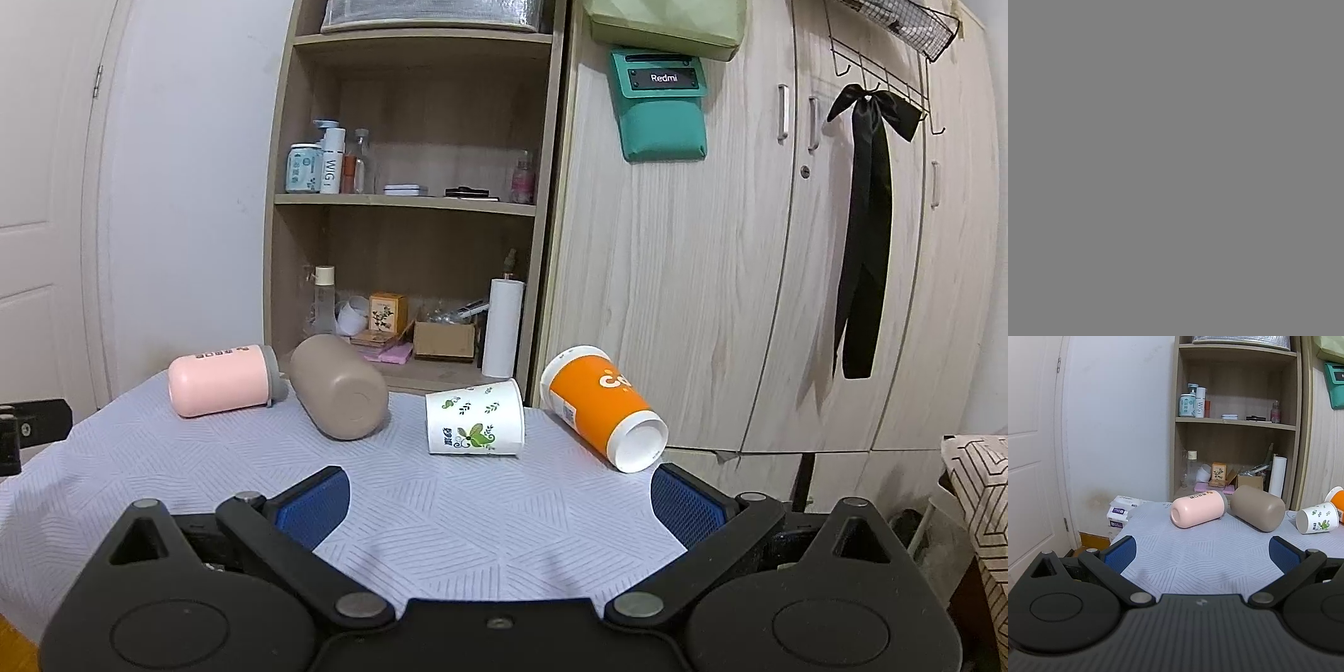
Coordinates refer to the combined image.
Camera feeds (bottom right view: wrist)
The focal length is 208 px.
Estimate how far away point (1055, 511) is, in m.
1.142
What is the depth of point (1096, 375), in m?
1.038
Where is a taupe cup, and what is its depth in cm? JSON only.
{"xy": [1258, 508], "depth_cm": 39.8}
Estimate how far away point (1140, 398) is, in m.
1.070
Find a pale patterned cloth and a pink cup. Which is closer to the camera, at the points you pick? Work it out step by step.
Pale patterned cloth: at (1198, 562), depth: about 30.6 cm
Pink cup: at (1198, 510), depth: about 40.2 cm
Comparison: 30.6 < 40.2
Answer: pale patterned cloth
